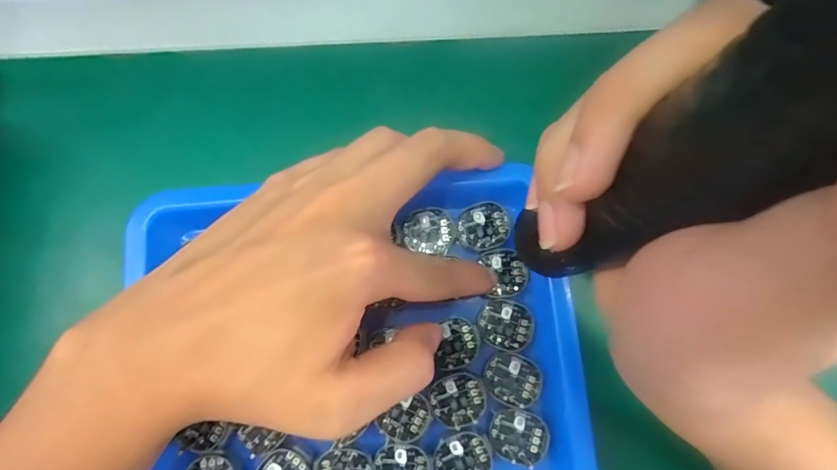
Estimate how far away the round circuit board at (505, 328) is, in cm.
22.6
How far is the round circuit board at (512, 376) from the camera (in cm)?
22.2
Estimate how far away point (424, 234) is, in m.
0.233
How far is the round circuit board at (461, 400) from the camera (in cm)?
22.0
